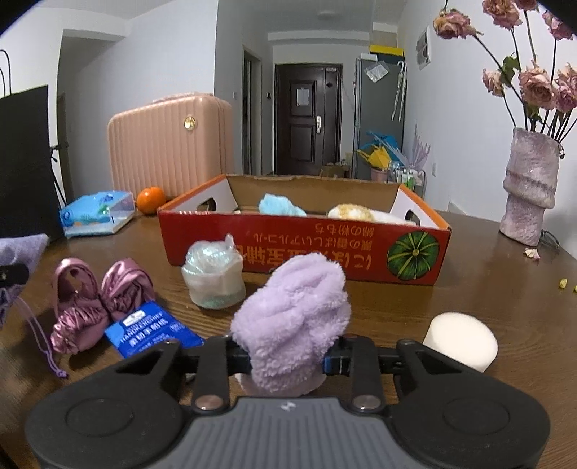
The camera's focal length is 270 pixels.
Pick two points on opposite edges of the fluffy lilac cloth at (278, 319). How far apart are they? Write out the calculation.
True span ≈ 3.8 cm
Edges: (243, 304), (332, 344)
Span in the image = sqrt((332 - 243)^2 + (344 - 304)^2) = 98 px
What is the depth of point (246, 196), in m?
0.487
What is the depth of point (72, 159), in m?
2.919
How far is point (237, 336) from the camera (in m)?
0.097
